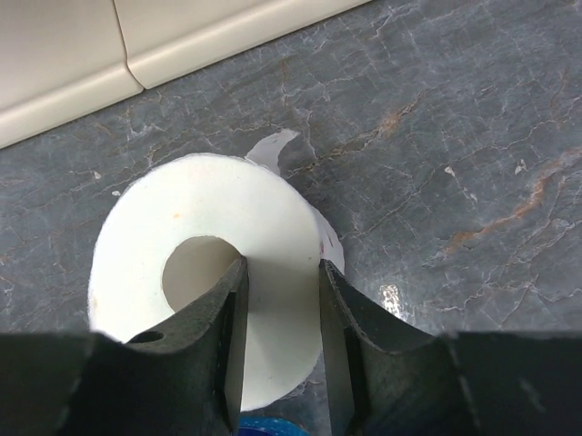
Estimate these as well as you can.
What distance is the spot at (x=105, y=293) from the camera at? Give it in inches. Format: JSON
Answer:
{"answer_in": 6.2}
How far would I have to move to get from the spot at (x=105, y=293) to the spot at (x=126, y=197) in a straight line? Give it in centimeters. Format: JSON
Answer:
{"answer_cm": 4.4}
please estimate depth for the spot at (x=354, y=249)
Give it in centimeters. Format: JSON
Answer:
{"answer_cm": 26.2}
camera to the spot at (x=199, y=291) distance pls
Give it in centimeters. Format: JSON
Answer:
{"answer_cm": 16.1}
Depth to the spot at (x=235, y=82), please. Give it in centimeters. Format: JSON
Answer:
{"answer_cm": 29.3}
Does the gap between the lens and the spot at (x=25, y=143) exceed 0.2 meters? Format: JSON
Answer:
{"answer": true}
